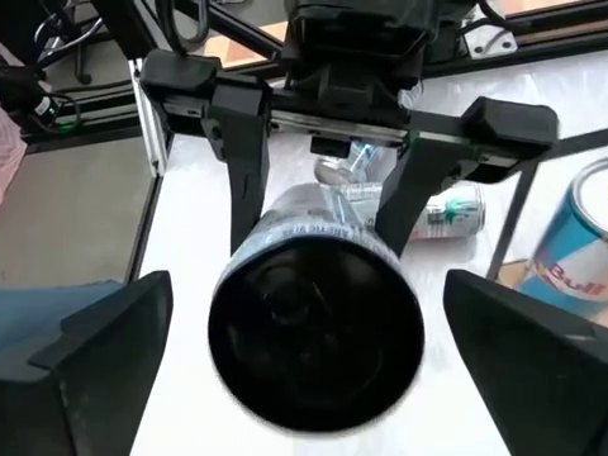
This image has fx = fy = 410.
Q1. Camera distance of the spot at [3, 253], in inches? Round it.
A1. The camera is 62 in from the spot at [3, 253].

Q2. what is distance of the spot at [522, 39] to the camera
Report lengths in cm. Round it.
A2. The depth is 51 cm.

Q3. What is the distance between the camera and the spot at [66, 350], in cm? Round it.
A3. 6 cm from the camera.

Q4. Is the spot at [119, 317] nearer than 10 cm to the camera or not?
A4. yes

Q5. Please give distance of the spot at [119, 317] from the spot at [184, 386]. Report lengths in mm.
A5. It's about 348 mm.

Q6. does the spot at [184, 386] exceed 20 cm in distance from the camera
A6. yes

